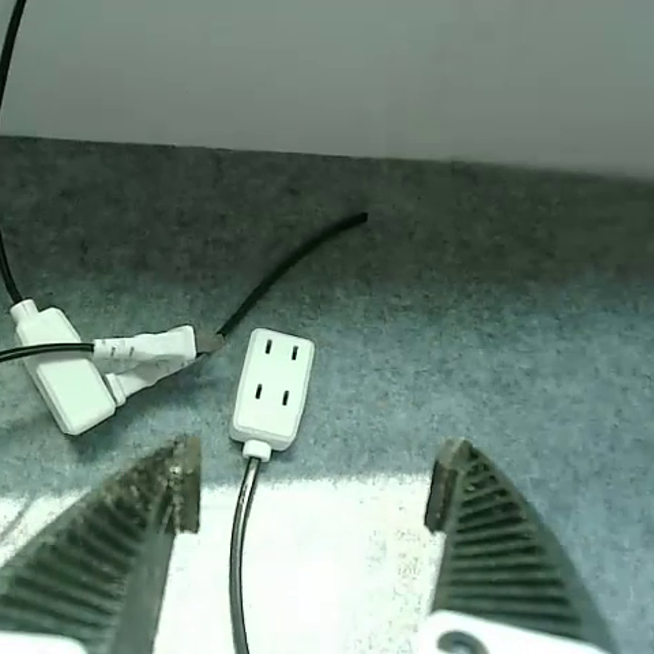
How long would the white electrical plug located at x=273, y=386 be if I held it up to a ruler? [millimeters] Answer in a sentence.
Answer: Physically, the white electrical plug located at x=273, y=386 is about 61 millimeters in length.
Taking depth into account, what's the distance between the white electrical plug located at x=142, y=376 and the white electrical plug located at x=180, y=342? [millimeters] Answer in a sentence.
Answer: Going straight from the white electrical plug located at x=142, y=376 to the white electrical plug located at x=180, y=342 covers 24 millimeters.
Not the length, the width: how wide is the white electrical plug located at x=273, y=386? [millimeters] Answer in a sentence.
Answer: The white electrical plug located at x=273, y=386 measures 33 millimeters across.
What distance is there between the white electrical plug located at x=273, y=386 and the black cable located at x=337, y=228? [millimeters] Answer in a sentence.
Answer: The white electrical plug located at x=273, y=386 and the black cable located at x=337, y=228 are 115 millimeters apart.
